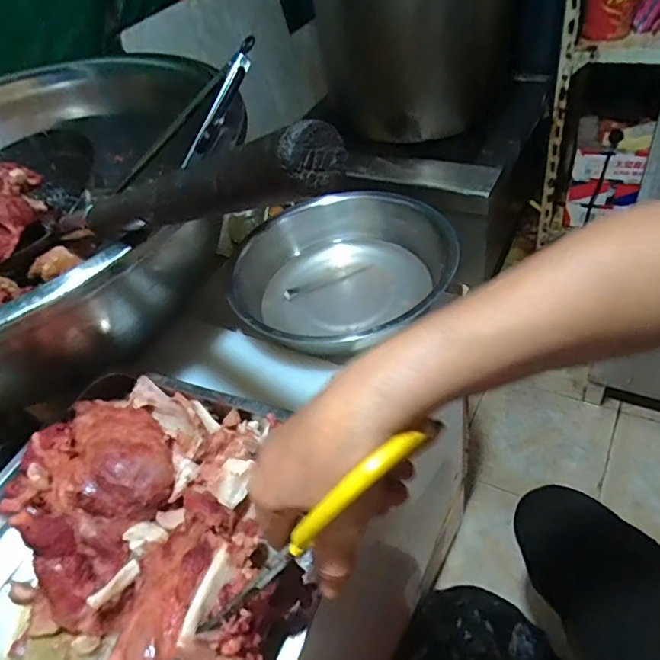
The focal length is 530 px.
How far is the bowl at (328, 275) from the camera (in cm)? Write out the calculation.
Opposite edges: (230, 269), (458, 268)
True size ≈ 29.1 cm
Size in pixels = √((458 − 230)² + (269 − 268)²) = 228 px
Depth = focal length × true size / size in pixels = 530 × 29.1 / 228 = 67.6 cm
